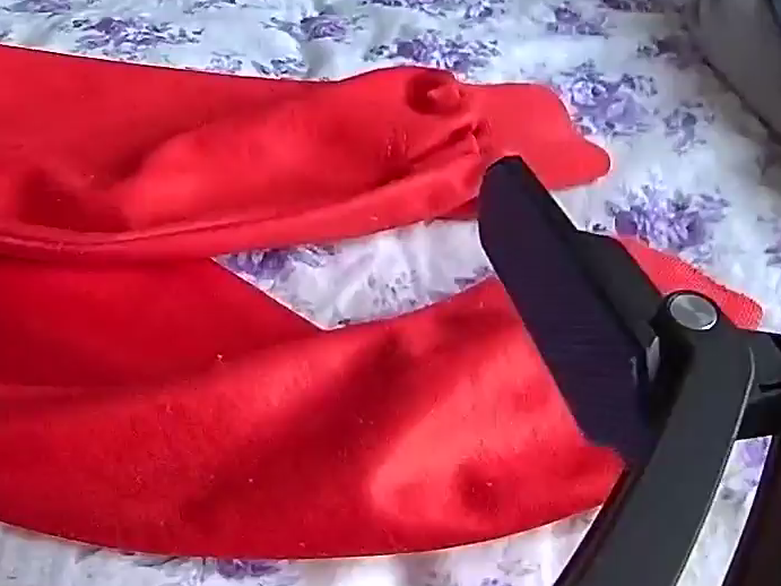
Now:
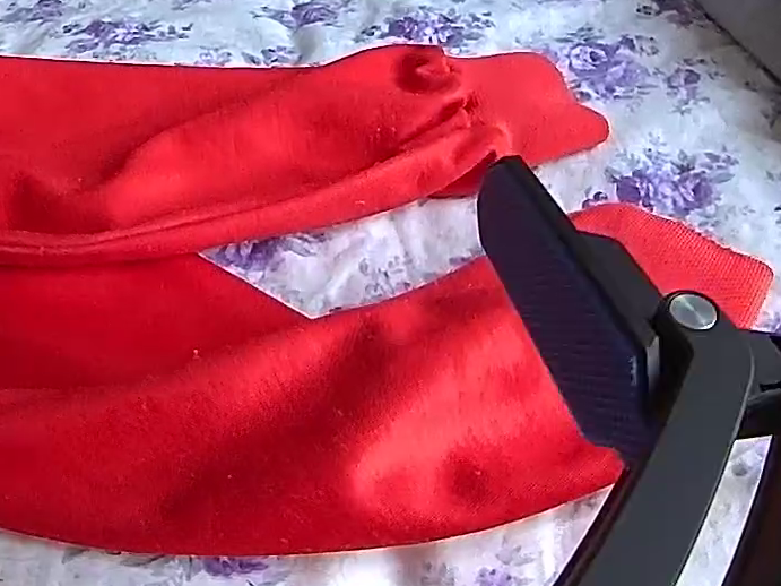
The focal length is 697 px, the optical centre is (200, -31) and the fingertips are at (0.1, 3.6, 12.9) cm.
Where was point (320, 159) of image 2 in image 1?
[332, 173]
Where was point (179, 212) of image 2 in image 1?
[194, 216]
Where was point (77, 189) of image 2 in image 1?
[90, 186]
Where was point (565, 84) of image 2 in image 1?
[568, 117]
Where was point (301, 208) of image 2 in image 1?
[317, 220]
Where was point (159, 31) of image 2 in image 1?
[170, 33]
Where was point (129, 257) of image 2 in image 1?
[143, 257]
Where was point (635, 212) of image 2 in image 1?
[633, 242]
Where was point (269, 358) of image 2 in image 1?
[291, 365]
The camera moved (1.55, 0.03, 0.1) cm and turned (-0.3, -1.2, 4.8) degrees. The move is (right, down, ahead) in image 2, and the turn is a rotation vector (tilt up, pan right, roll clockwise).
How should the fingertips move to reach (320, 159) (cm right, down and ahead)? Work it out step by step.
In image 1: (332, 173)
Lens distortion: small
Without the rotation = (332, 173) rotated by (0.3, 1.2, -4.8) degrees = (363, 158)
Disparity in x = 363 - 320 = 43 px
Pixels from centre = 363 - 200 = 163 px
Depth = (focal length * move right - pixels from centre * move ahead) / disparity = (697 * 1.55 - 163 * 0.1) / 43 = (1080.35 - 16.3) / 43 = 1064.05 / 43 = 24.7 cm
Right of the camera: about 4.4 cm
Down from the camera: about 7.0 cm
From the fingertips = (right, down, depth) - fingertips = (4.4, 7.0, 24.7) - (0.1, 3.6, 12.9) = (4.3, 3.4, 11.8) cm
Between the fingers? no
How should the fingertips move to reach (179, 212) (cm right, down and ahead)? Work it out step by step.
In image 1: (194, 216)
Lens distortion: small
Without the rotation = (194, 216) rotated by (0.3, 1.2, -4.8) degrees = (229, 211)
Disparity in x = 229 - 179 = 50 px
Pixels from centre = 229 - 200 = 29 px
Depth = (focal length * move right - pixels from centre * move ahead) / disparity = (697 * 1.55 - 29 * 0.1) / 50 = (1080.35 - 2.9) / 50 = 1077.45 / 50 = 21.5 cm
Right of the camera: about -0.7 cm
Down from the camera: about 7.8 cm
From the fingertips = (right, down, depth) - fingertips = (-0.7, 7.8, 21.5) - (0.1, 3.6, 12.9) = (-0.8, 4.2, 8.6) cm
Between the fingers? no
